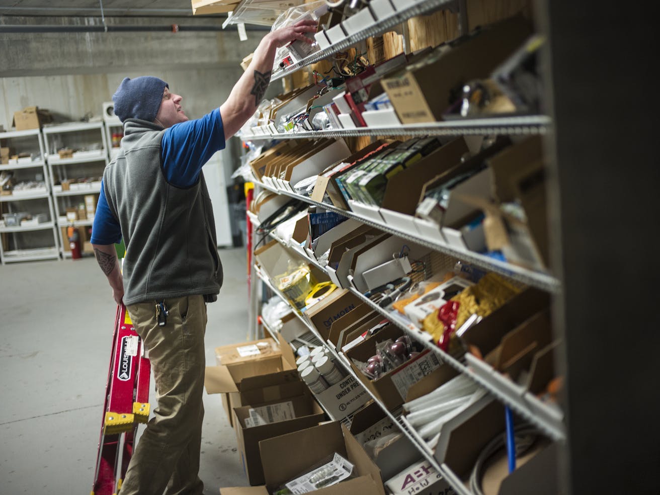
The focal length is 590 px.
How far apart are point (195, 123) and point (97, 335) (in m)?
3.78

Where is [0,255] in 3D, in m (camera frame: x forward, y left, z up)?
(9.88, 5.56, -0.14)

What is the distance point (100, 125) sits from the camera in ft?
30.9

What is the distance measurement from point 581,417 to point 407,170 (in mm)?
920

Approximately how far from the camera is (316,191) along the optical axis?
247 cm

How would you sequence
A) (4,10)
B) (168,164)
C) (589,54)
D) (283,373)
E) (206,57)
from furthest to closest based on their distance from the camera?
1. (206,57)
2. (4,10)
3. (283,373)
4. (168,164)
5. (589,54)

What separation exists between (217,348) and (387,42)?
7.29 ft

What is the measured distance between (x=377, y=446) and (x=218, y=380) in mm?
1207

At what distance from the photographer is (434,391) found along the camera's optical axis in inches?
77.0

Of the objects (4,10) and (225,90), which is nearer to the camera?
(4,10)

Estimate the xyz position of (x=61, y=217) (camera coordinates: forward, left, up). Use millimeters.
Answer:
(9752, 4460, 497)

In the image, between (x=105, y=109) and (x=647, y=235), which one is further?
(x=105, y=109)

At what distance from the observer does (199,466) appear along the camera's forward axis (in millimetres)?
2979

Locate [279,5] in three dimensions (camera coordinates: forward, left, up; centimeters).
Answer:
(339, 29, 139)

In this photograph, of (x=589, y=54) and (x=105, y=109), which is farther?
(x=105, y=109)

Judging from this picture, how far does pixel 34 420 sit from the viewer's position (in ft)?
12.7

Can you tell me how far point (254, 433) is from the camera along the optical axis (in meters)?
2.70

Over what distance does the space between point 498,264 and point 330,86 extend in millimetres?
1915

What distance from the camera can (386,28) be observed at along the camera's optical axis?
5.82 feet

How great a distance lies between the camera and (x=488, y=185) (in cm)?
149

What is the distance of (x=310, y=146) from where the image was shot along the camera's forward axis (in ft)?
11.3

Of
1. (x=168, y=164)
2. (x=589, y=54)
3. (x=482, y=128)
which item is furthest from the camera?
(x=168, y=164)

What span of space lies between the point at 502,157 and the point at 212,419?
3037 mm
